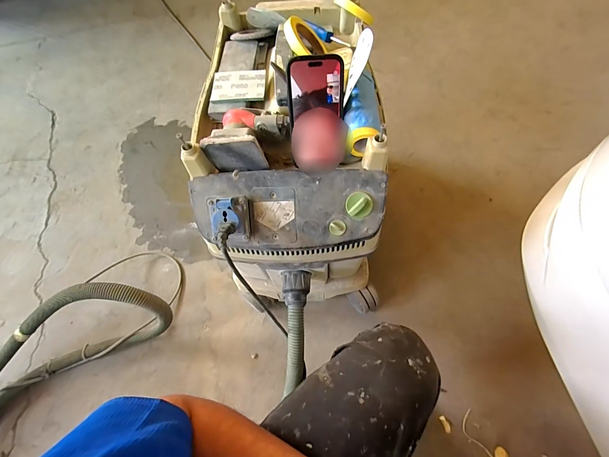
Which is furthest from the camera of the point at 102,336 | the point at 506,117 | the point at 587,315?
the point at 506,117

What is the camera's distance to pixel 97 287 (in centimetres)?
66.8

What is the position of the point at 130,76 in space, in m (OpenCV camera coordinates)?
(-0.773, -0.674, 1.320)

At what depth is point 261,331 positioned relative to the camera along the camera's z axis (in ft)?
2.732

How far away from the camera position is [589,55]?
1236mm

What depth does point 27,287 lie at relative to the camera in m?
0.908

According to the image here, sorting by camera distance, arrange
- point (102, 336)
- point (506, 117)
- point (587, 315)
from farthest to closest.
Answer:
point (506, 117) > point (102, 336) > point (587, 315)

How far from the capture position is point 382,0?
60.33 inches

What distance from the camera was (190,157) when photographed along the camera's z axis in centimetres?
45.9

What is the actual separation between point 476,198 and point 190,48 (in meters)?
1.350

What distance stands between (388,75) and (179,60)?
0.929 meters

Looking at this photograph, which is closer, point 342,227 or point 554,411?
point 342,227

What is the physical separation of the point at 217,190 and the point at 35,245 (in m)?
0.890

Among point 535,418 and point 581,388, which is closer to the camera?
point 581,388

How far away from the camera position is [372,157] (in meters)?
0.455

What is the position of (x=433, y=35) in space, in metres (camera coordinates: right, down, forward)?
(0.601, -0.897, 1.383)

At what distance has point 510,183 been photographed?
0.973m

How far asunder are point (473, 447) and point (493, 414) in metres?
0.089

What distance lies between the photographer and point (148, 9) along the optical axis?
165.1 cm

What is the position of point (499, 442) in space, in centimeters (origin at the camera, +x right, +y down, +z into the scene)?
(44.7, 49.0, 68.2)

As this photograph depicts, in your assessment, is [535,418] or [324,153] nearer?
[324,153]

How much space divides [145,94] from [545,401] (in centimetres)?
168.1

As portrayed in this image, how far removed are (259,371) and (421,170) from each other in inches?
32.15
